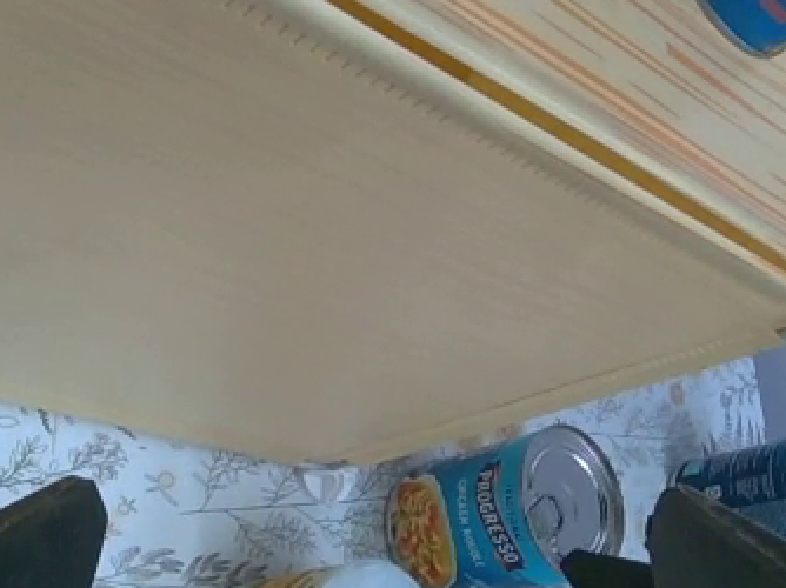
- Compared with the jaws, is the blue can seen at [488, 520] on the left or the right?
a) left b) right
- b)
- Along the tool's pointing axis, how far past the tip is the blue can seen at [488, 520]?
a) 0.365 metres b) 1.631 metres c) 0.173 metres d) 0.771 metres
- c)
